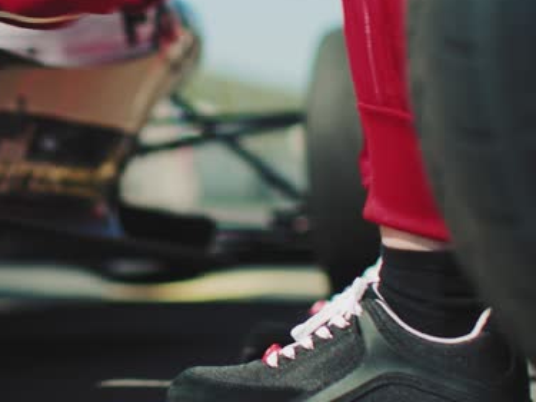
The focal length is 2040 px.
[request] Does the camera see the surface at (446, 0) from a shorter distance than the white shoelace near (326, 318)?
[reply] yes
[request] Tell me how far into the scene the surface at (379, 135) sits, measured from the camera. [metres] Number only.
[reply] 1.63
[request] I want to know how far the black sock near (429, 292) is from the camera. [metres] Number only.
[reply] 1.64
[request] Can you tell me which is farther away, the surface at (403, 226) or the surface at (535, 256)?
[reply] surface at (403, 226)
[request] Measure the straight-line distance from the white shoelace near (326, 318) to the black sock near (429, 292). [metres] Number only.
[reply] 0.15
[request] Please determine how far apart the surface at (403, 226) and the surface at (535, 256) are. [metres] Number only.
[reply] 0.30
